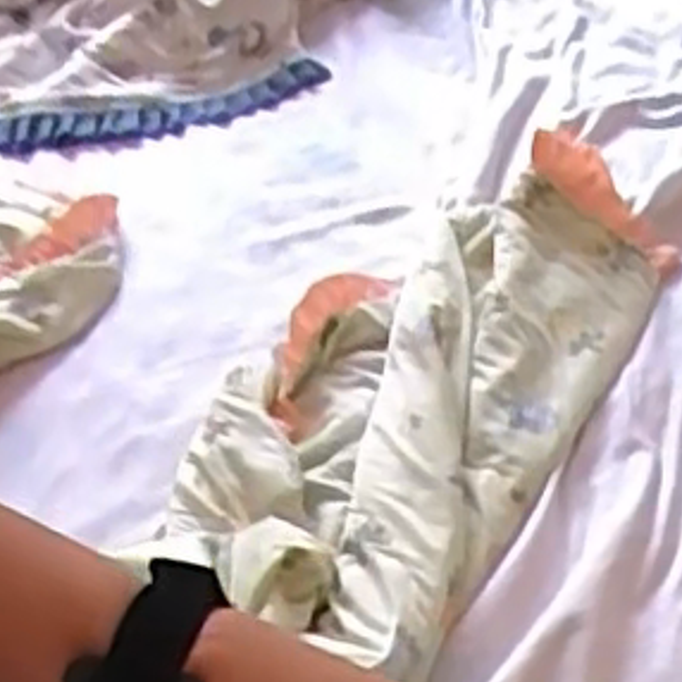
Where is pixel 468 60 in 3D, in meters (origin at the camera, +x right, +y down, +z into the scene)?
(0.123, -0.269, 1.391)

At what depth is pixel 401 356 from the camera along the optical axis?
1.062m

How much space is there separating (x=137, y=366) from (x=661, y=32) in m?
0.588

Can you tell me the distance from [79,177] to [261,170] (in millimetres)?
170

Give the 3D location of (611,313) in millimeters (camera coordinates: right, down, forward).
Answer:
(205, -21, 1082)

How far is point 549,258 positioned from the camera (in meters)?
1.108

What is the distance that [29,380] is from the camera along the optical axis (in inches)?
45.02

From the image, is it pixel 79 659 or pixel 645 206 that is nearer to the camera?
pixel 79 659

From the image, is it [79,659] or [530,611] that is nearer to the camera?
[79,659]

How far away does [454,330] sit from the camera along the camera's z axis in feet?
3.458

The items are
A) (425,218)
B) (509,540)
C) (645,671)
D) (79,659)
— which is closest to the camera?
(79,659)

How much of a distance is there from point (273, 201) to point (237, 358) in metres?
0.220

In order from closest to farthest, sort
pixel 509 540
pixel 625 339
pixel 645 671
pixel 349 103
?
pixel 645 671 → pixel 509 540 → pixel 625 339 → pixel 349 103

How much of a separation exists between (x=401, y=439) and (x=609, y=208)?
0.931ft

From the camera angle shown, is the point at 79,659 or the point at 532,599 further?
the point at 532,599

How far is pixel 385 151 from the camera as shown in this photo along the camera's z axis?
4.282ft

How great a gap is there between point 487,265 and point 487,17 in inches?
15.10

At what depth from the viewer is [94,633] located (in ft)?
1.264

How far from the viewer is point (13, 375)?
1134mm

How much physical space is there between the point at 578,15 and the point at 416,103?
7.01 inches

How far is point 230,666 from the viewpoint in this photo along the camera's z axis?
1.253ft

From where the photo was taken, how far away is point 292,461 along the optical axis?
1.000m

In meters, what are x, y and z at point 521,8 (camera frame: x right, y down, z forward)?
(0.180, -0.332, 1.442)
